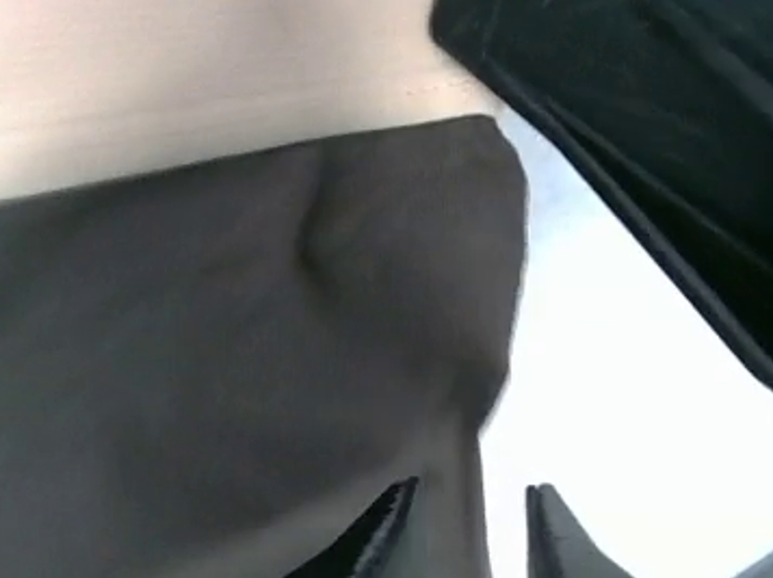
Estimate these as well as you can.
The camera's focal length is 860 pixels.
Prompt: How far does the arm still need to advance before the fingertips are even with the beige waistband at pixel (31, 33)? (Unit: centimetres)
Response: 2.7 cm

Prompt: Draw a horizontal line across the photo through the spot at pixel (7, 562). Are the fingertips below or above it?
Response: above

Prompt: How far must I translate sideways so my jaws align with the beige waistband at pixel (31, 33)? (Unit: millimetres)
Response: left by 59 mm

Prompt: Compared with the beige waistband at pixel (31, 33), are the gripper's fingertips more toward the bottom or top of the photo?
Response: bottom

